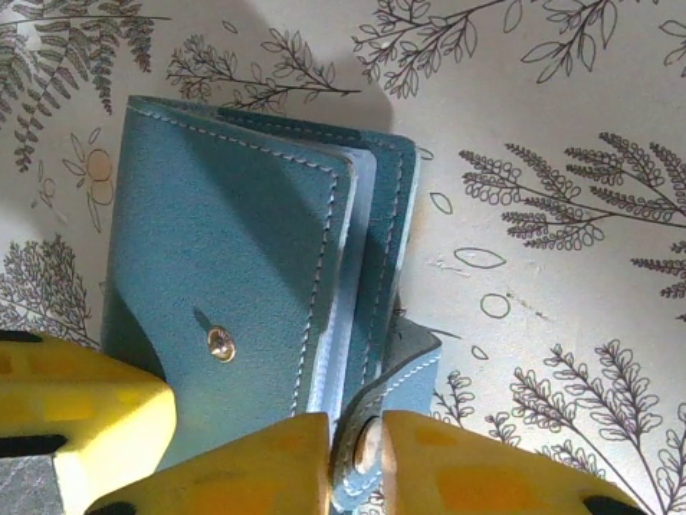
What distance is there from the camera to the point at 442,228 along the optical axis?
12.8cm

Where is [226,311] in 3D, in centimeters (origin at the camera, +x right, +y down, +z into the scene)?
(-2.7, 1.2, 13.1)

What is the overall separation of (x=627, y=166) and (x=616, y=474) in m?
0.065

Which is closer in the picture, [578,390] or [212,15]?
[578,390]

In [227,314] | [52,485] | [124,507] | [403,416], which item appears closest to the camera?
[124,507]

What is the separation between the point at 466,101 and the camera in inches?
4.81

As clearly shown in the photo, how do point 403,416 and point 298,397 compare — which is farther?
point 298,397

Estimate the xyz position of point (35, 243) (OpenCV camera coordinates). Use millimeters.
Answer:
(-104, -5, 190)

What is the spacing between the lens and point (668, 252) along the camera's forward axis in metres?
0.109

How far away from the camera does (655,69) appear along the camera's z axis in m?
0.106

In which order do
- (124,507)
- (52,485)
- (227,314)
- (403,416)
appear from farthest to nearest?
1. (227,314)
2. (52,485)
3. (403,416)
4. (124,507)

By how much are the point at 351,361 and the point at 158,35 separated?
0.348ft

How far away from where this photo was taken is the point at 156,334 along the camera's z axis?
5.72 inches

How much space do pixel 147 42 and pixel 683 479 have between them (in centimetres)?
17.0

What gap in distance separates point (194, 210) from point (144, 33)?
0.064 m

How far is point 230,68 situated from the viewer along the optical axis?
0.483 feet

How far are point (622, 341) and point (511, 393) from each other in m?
0.026

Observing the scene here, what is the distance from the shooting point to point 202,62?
0.151m

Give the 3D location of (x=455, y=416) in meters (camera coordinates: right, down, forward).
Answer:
(0.026, 0.037, 0.133)

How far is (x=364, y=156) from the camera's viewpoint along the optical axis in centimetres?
12.0

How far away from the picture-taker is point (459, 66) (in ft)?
0.399

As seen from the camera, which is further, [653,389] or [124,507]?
[653,389]
